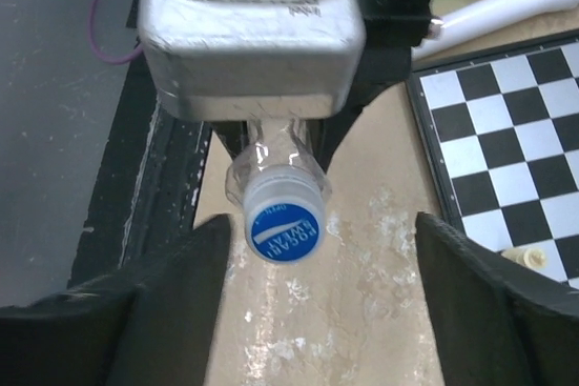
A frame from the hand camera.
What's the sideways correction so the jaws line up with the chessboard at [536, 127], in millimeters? About 198 mm to the right, I think.
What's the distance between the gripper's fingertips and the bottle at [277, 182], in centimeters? It's 2 cm.
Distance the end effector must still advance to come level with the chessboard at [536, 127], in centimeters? Approx. 20 cm.
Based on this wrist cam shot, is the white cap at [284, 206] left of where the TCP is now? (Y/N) Y
